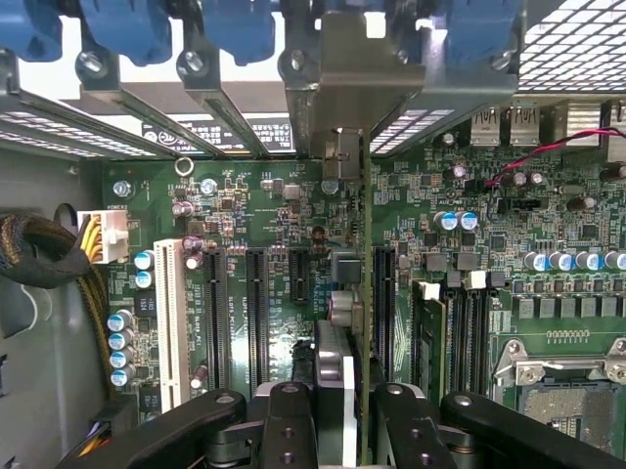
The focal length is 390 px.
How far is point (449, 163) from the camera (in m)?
0.19
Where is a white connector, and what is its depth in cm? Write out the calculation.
Position in the image: (111, 222)
Edge pixels: (102, 210), (104, 263)
Apparent size = √((104 − 102)² + (263 − 210)²) = 53 px
Actual size ≈ 2.3 cm
Distance = focal length × actual size / apparent size = 390 × 2.3 / 53 = 16.9 cm
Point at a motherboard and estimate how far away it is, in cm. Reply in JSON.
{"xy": [499, 297], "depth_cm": 19.2}
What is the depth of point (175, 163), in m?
0.18
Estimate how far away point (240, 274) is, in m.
0.19
